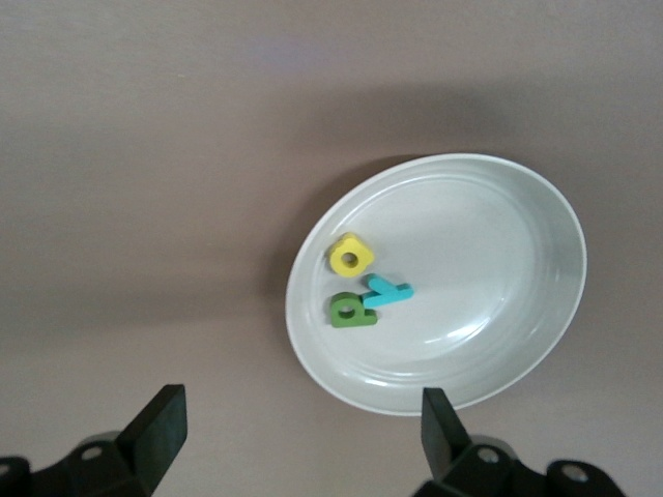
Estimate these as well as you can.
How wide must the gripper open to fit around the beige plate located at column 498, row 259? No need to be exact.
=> About 0.20 metres.
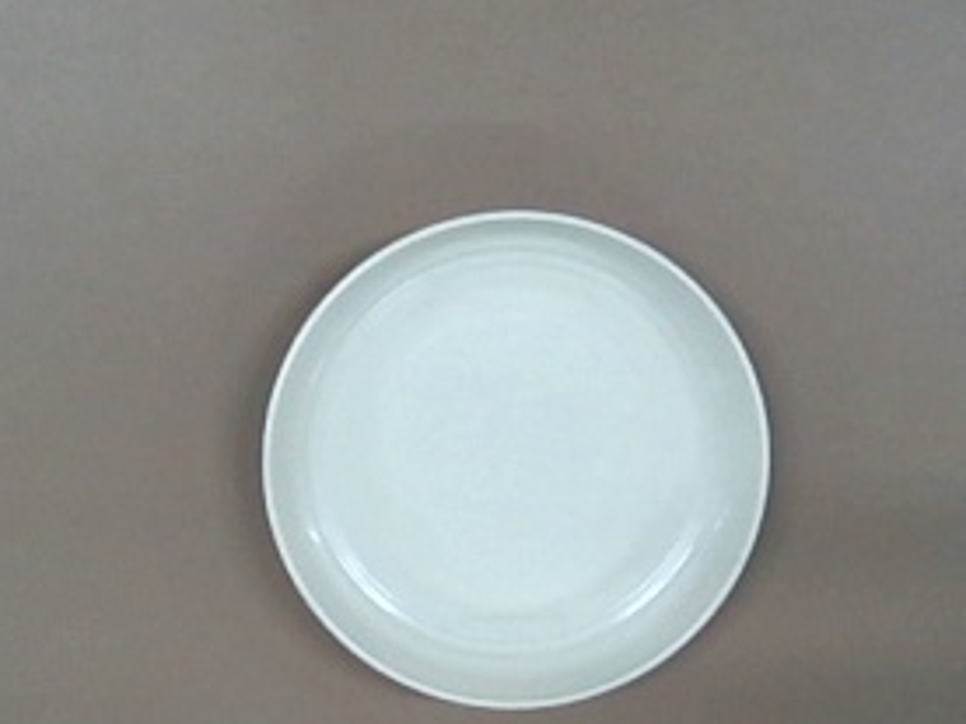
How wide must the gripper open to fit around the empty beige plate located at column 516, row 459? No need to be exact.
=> About 0.20 metres.
